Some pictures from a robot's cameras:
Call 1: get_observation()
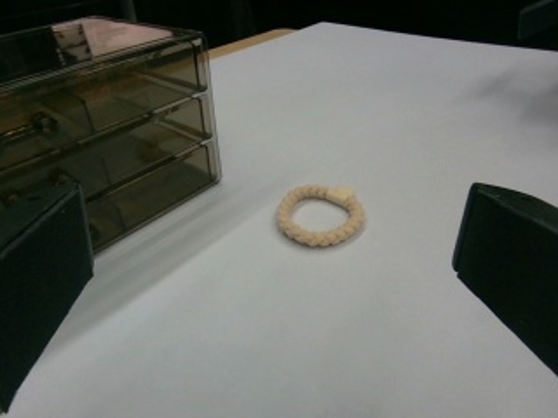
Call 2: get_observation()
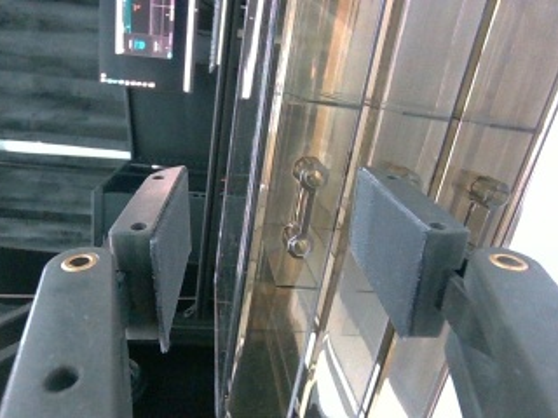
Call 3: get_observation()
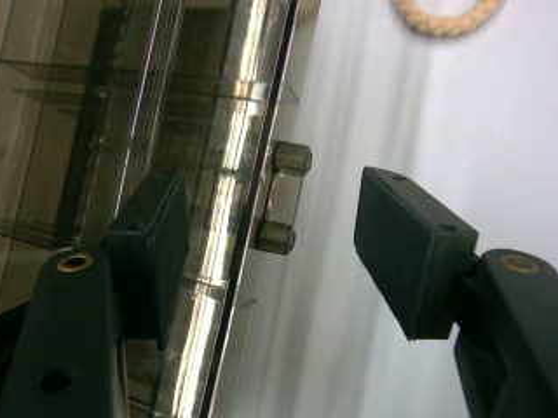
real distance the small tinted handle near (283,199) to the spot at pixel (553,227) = 13.4 centimeters.
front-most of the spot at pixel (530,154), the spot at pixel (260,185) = The spot at pixel (260,185).
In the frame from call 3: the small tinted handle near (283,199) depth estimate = 12.1 centimeters.
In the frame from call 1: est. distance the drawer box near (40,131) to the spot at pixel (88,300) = 8.9 centimeters.
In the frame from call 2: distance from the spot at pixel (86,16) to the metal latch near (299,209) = 175.3 centimeters.
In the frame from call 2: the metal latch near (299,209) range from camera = 12.4 centimeters.
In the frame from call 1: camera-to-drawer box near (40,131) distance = 17.1 centimeters.
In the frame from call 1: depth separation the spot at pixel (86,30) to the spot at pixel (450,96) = 13.6 centimeters.
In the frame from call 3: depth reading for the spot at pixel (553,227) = 17.9 centimeters.
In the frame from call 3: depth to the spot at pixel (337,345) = 19.5 centimeters.
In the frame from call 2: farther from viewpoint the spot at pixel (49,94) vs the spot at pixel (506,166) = The spot at pixel (49,94).
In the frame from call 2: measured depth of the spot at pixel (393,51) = 10.9 centimeters.
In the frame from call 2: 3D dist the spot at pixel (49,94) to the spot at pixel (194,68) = 69.5 centimeters.
